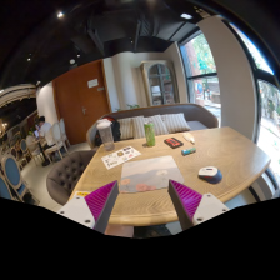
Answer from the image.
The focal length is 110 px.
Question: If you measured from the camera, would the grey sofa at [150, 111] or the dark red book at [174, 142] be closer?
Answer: the dark red book

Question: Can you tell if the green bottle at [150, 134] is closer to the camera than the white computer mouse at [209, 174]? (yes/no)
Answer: no

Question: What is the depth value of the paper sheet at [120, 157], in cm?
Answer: 64.3 centimeters

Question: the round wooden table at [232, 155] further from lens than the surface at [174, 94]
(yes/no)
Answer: no

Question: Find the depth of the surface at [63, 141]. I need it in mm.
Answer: 2359 millimeters

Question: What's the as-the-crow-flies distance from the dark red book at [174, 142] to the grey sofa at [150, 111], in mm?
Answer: 1142 millimeters

